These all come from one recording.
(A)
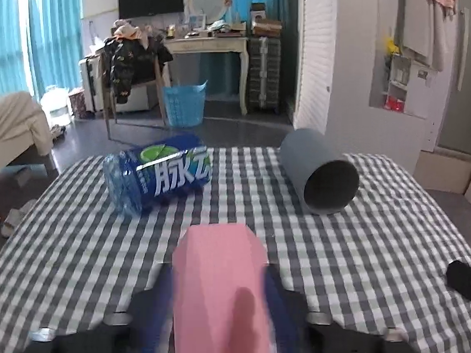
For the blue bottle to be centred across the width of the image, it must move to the right.
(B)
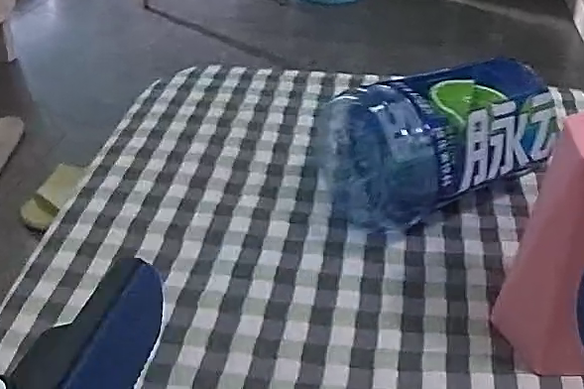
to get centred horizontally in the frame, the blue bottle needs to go left.
